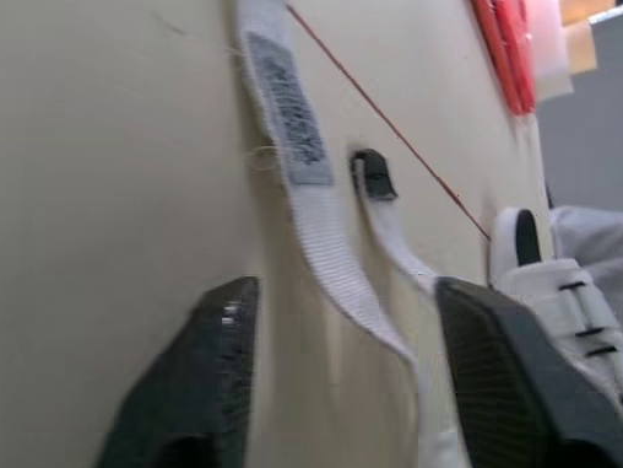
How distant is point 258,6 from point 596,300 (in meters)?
0.249

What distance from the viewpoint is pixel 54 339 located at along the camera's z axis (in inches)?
2.77

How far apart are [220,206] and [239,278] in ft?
0.053

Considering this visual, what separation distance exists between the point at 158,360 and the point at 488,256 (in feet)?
0.923

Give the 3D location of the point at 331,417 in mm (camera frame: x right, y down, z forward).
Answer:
(5, 46, 120)

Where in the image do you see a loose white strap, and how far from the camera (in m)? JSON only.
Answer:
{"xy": [310, 181], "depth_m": 0.116}

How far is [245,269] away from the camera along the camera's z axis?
0.107 m

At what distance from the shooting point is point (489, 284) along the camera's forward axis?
0.300 metres

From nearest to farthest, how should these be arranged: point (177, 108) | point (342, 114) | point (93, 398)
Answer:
point (93, 398), point (177, 108), point (342, 114)

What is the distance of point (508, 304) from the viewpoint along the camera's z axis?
0.263 ft

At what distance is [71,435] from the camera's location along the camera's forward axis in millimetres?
69

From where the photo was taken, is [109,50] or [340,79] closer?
[109,50]

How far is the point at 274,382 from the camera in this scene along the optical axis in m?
0.105

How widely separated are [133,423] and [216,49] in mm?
86

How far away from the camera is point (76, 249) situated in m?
0.076

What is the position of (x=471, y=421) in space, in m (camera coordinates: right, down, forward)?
(0.027, 0.031, 0.079)

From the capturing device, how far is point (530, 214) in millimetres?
339

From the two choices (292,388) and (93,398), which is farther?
(292,388)
